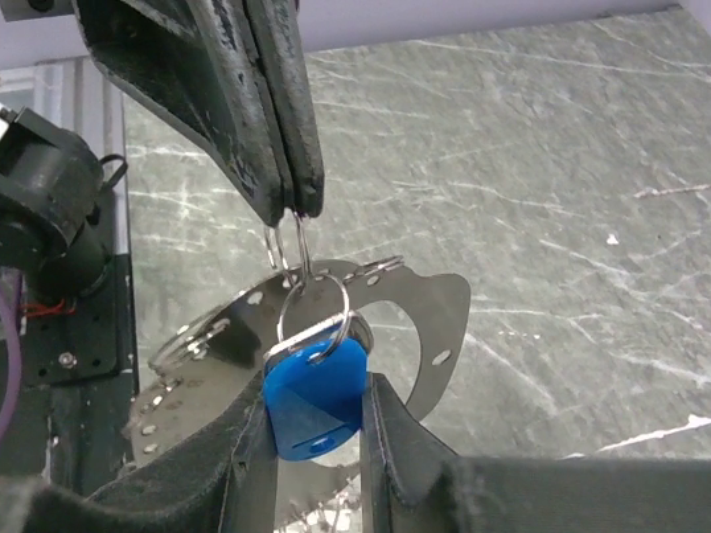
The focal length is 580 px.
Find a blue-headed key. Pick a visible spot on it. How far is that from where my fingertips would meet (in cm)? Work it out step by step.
Where the fingertips would meet: at (325, 384), depth ~ 14.9 cm
Blue-headed key: at (311, 388), depth ~ 12.4 cm
Forward = object depth - fingertip depth = 12.4 - 14.9 = -2.5 cm
Right of the fingertips ~ -0.2 cm
Down from the fingertips ~ -0.2 cm
Total distance = sqrt(forward**2 + right**2 + down**2) = sqrt((-2.5)**2 + (-0.2)**2 + (-0.2)**2) = 2.5 cm
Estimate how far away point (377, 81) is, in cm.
63.5
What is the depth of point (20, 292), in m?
0.46
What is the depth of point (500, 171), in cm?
57.1
